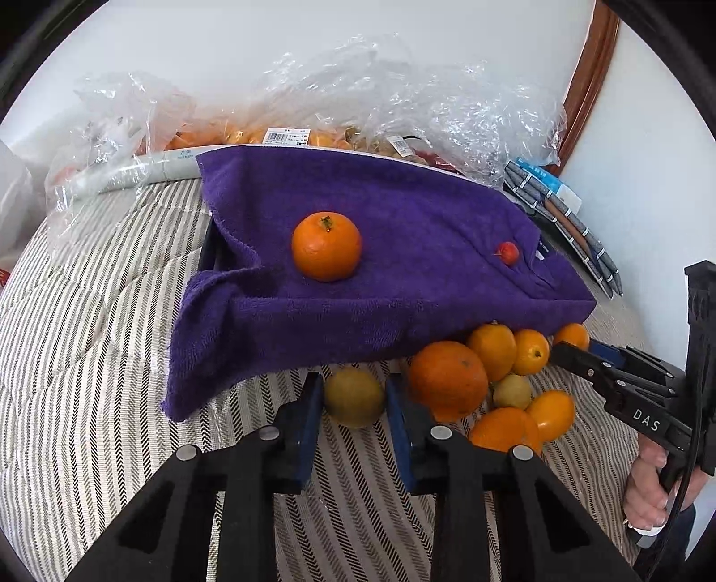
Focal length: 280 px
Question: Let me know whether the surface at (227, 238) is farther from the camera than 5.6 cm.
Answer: Yes.

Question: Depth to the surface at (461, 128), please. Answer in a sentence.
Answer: It's roughly 32.4 cm from the lens.

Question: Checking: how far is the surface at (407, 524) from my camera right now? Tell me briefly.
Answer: Estimated at 9.1 cm.

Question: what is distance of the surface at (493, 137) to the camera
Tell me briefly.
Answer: Somewhere near 30.5 cm.

